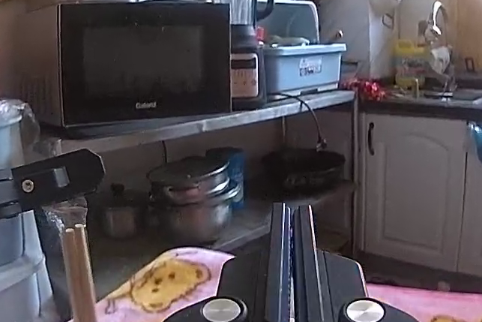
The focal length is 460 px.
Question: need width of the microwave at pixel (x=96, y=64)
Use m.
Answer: 0.249

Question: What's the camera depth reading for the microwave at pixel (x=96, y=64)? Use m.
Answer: 0.899

